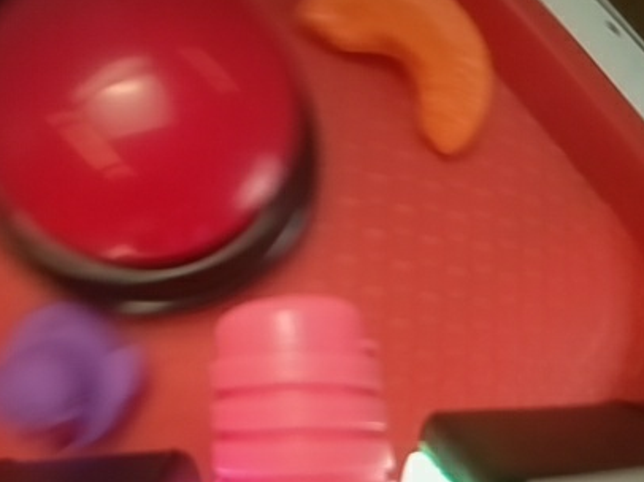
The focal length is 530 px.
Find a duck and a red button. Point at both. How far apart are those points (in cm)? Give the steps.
Duck: pixel (64, 374), depth ≈ 11.2 cm
Red button: pixel (132, 111), depth ≈ 11.2 cm
Difference across the image ≈ 5.9 cm
Depth difference = 11.2 − 11.2 = 0.0 cm
Distance = √(difference across the image² + depth difference²) = √(5.9² + 0.0²) = 5.9 cm
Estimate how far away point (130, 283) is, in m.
0.119
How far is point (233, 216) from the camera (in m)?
0.116
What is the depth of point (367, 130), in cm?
15.3
